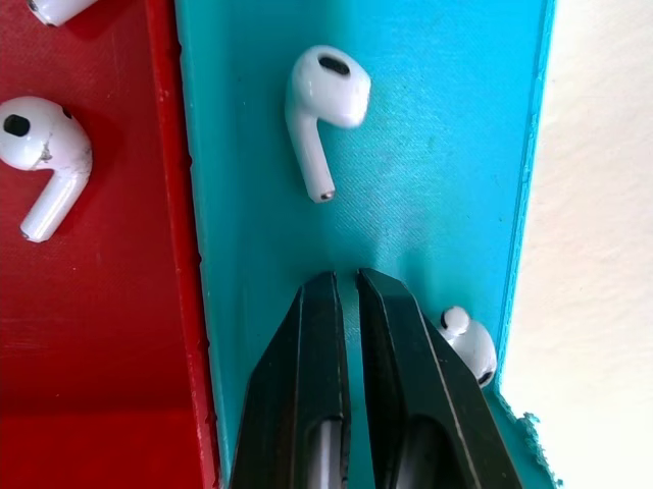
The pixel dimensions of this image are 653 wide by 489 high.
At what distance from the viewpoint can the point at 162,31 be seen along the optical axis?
0.067 metres

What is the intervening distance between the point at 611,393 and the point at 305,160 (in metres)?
0.146

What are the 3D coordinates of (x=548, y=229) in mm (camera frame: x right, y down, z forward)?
(66, -3, 117)

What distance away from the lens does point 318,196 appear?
0.284 ft

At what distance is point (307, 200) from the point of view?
0.092 meters

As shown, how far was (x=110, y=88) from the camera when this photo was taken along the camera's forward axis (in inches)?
3.51

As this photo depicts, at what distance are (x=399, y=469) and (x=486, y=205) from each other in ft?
0.214

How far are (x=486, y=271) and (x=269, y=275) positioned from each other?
57 millimetres

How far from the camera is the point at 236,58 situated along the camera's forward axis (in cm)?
8.0

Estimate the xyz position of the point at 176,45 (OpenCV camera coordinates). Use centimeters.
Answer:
(-2.5, -3.3, 6.9)

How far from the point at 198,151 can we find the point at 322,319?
3.6cm

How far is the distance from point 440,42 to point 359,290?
0.056 m

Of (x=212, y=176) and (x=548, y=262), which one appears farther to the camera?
(x=548, y=262)

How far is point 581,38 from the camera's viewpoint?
9.8cm

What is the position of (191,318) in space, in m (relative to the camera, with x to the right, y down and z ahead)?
(-0.026, 0.016, 0.081)

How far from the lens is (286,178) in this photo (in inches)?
3.53

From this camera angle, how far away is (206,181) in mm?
74

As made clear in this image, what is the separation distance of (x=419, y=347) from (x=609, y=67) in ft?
0.296

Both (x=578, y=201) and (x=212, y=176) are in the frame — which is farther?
(x=578, y=201)

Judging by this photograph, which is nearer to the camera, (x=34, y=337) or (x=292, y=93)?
(x=292, y=93)

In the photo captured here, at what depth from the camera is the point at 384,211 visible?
0.096 meters
